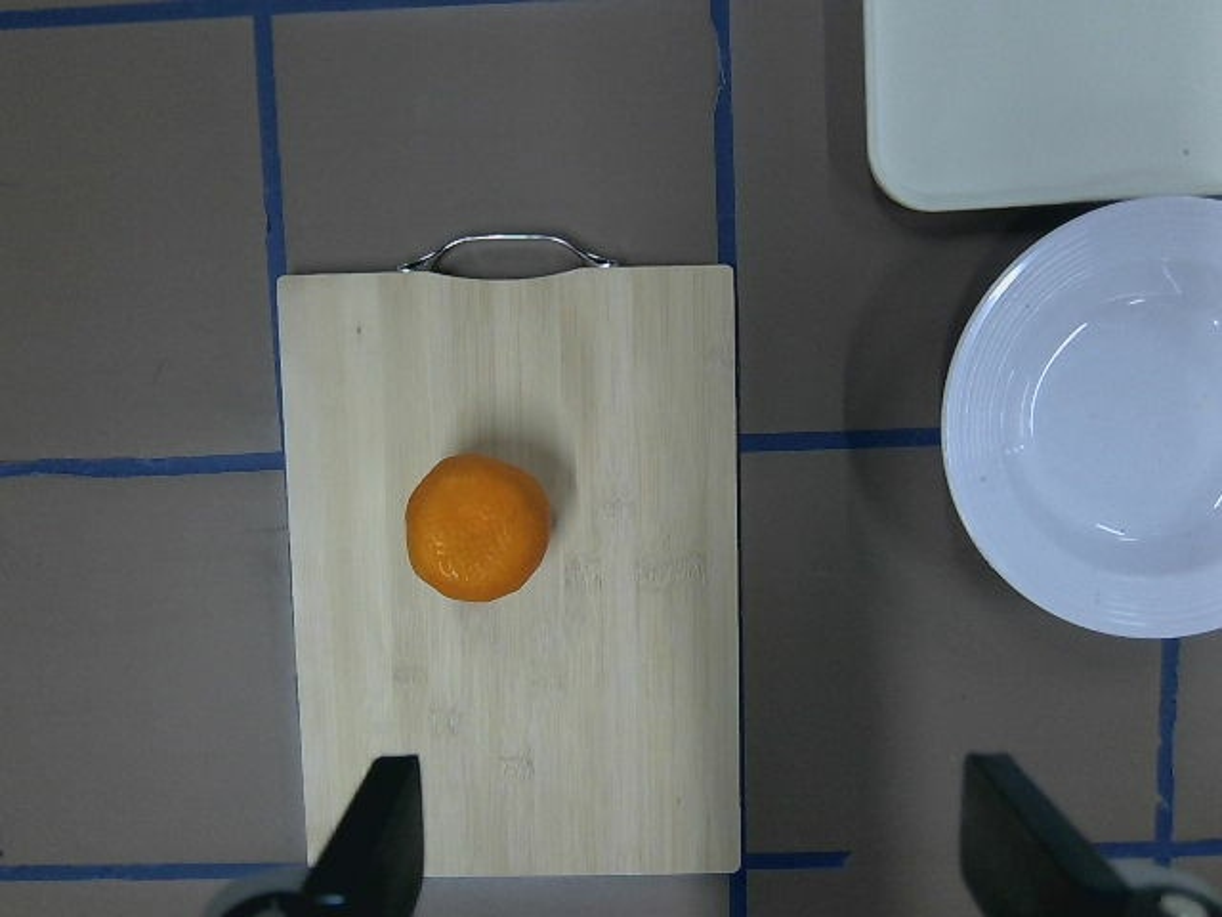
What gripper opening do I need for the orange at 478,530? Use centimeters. 6.8 cm
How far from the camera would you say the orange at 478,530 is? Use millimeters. 410 mm
